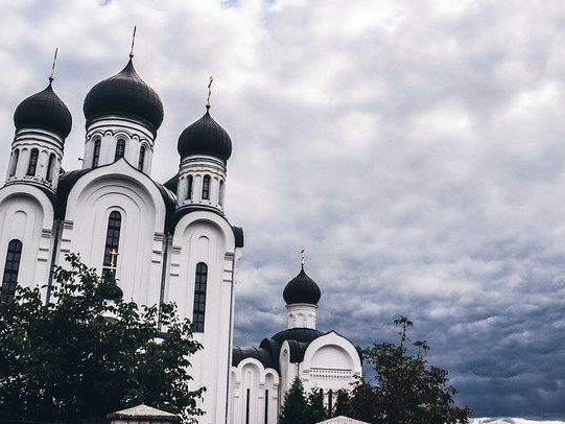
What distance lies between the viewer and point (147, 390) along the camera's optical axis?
38.3ft

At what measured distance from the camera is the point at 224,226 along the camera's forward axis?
1135 inches

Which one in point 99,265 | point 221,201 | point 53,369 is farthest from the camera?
point 221,201

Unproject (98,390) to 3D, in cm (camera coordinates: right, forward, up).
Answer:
(-324, 1109, -315)

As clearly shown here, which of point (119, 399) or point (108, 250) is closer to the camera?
point (119, 399)

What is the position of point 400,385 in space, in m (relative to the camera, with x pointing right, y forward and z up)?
(3.00, 15.46, -4.42)

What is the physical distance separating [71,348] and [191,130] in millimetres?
21939

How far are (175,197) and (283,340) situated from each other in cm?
1000

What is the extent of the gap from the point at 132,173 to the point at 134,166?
4.71 feet

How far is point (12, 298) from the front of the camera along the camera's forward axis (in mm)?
14127

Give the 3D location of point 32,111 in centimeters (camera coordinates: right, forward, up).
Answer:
(-1152, 2944, 465)

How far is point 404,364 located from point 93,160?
64.1ft

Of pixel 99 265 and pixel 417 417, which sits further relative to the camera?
pixel 99 265

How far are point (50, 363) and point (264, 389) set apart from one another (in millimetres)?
23486

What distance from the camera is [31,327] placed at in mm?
11506

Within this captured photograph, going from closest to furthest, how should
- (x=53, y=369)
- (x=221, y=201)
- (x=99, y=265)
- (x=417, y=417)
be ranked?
(x=53, y=369) < (x=417, y=417) < (x=99, y=265) < (x=221, y=201)

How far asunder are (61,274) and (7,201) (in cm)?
1509

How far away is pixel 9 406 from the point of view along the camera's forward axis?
11.0 meters

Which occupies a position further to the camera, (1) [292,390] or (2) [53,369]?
(1) [292,390]

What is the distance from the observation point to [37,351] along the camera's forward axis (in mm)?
10734

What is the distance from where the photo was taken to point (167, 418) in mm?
7719

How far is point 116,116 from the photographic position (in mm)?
30254

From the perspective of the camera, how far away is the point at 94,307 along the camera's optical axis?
1212cm
